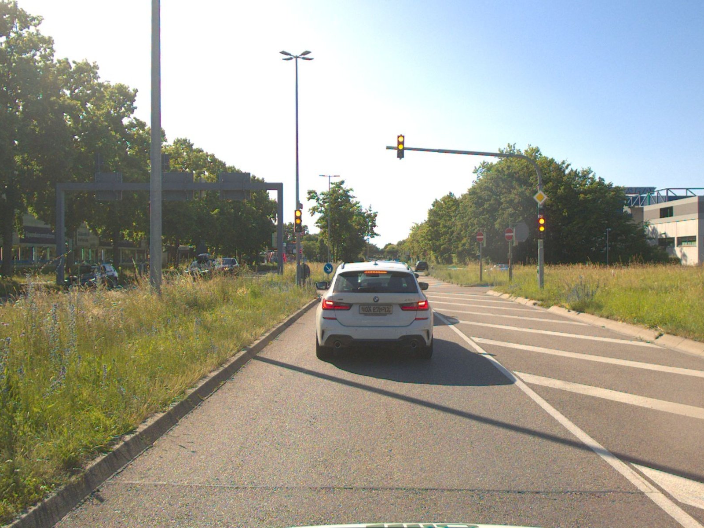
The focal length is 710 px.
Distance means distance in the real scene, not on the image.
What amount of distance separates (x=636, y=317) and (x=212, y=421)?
40.0 feet

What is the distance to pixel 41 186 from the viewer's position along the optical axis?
4535cm

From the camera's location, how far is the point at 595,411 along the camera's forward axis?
7164mm

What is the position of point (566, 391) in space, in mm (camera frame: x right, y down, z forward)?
(2564, 1453, 8378)

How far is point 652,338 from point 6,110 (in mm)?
35633

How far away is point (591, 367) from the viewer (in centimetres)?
1033

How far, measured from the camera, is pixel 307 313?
2007cm

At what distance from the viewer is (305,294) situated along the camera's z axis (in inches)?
918

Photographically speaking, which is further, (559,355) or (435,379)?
(559,355)

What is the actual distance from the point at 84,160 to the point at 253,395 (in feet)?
165

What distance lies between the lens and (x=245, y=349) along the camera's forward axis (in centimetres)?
1135

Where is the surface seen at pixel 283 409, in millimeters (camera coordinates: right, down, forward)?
(-698, 1422, 7333)

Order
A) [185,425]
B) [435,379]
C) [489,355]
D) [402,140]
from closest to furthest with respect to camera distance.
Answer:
1. [185,425]
2. [435,379]
3. [489,355]
4. [402,140]

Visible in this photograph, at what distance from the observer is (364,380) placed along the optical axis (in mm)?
9146

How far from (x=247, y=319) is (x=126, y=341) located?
13.7 ft

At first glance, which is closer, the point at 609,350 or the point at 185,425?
the point at 185,425

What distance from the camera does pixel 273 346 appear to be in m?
12.6

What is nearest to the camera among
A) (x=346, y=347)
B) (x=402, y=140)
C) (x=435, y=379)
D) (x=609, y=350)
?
(x=435, y=379)

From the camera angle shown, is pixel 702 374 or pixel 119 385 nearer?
pixel 119 385

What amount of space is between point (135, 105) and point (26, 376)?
62721 millimetres

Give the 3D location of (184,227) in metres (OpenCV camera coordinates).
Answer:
(-17.71, -3.70, 76.06)

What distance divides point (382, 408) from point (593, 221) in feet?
247

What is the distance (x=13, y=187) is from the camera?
45517 mm
